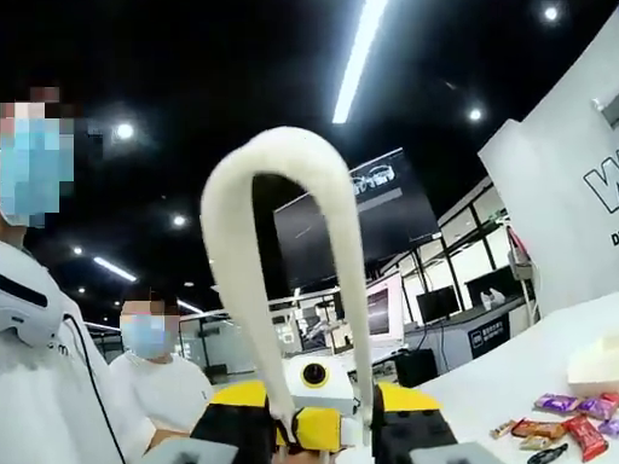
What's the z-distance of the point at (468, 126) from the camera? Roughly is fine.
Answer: 2.50 m
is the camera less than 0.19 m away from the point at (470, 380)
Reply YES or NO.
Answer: NO
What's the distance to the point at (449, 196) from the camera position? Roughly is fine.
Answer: 3.93 m
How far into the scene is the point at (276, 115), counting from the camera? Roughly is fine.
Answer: 2.23 m
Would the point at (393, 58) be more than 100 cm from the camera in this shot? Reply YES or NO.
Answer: YES
